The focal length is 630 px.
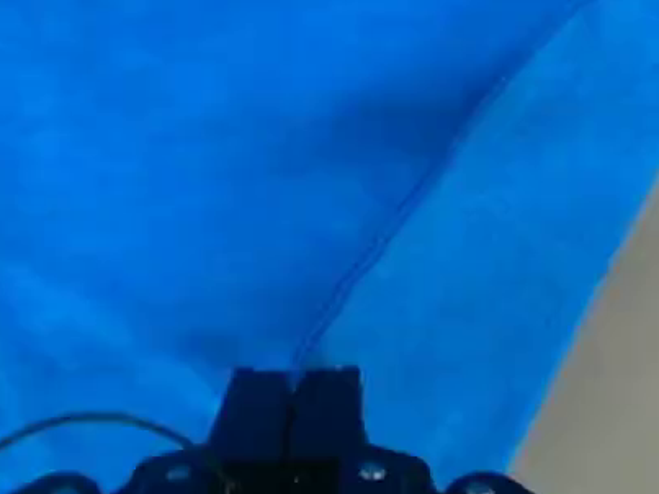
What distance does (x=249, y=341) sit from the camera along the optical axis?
0.288 m

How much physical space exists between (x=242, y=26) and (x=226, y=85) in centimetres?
2.4

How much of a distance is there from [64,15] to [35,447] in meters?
0.210

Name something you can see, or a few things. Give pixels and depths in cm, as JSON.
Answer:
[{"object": "towel", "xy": [219, 48], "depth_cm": 24.2}]

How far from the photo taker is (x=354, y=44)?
237mm

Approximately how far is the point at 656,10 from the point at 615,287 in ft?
0.363

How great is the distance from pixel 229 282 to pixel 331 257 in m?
0.046

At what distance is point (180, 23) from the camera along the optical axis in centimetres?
24.0

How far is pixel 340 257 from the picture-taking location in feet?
0.884

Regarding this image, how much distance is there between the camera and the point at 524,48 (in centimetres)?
23.2

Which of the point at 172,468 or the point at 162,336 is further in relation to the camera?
the point at 162,336

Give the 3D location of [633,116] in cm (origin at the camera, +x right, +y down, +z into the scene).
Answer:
(11.6, -5.0, 23.6)

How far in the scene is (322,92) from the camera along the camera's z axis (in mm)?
245

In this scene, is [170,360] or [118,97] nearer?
[118,97]

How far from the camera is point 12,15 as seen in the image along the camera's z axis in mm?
244

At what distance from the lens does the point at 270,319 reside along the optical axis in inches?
11.16

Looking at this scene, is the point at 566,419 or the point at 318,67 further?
the point at 566,419

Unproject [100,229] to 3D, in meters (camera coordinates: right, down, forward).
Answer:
(-0.099, -0.008, 0.275)
